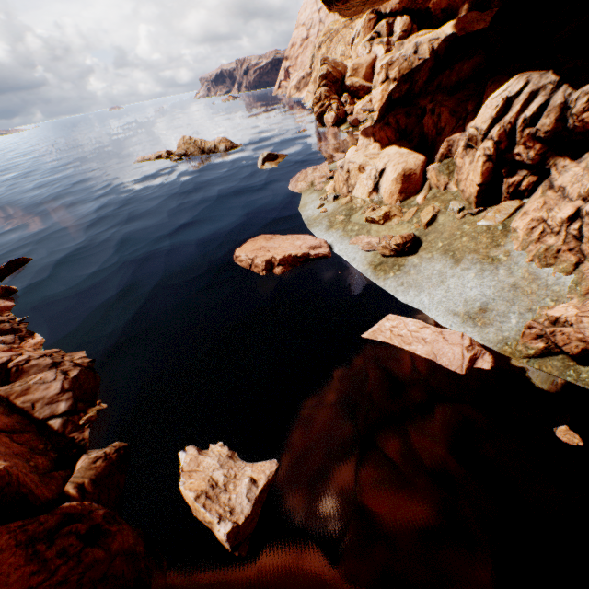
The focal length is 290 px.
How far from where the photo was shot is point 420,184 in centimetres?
1481

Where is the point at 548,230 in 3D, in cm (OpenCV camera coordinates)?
(851, -215, 988)

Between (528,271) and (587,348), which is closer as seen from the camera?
(587,348)

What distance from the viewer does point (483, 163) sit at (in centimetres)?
1110

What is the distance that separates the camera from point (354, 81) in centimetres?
4247

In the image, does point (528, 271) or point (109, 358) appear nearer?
point (528, 271)

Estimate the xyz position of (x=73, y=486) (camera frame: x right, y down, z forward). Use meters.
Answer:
(-5.36, 4.64, 7.13)

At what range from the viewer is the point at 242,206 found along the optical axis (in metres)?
23.4

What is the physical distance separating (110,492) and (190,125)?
283 ft

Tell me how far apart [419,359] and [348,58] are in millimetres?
75606

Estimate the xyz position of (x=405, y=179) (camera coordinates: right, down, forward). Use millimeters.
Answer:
(5531, -5714, 14688)

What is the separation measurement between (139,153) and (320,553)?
206ft

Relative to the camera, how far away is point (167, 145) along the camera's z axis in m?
54.8

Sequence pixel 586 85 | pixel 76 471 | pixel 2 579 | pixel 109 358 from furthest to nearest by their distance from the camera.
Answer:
pixel 109 358, pixel 586 85, pixel 76 471, pixel 2 579

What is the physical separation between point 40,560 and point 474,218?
15.7 meters

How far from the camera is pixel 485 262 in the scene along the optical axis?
1097cm

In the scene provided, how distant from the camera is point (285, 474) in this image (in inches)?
298

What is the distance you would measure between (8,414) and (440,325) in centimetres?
1412

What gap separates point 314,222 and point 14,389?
15821 millimetres

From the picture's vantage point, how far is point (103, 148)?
66.7m

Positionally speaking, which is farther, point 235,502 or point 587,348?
point 587,348

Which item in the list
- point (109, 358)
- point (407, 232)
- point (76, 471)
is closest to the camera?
point (76, 471)

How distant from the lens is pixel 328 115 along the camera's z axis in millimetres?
42219
